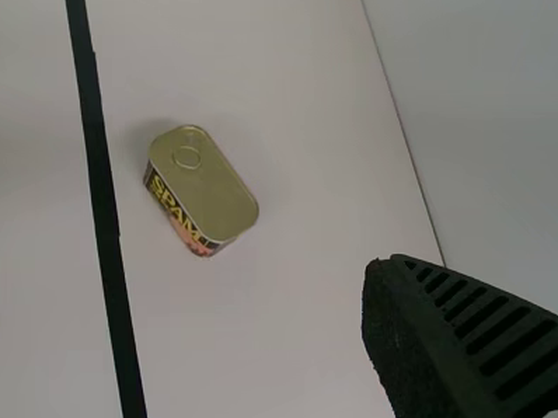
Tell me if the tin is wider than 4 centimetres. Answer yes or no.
Yes.

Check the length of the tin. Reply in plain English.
Measured end to end, the tin is approximately 10.3 centimetres.

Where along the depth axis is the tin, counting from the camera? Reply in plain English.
The tin sits 43.3 centimetres from the camera.

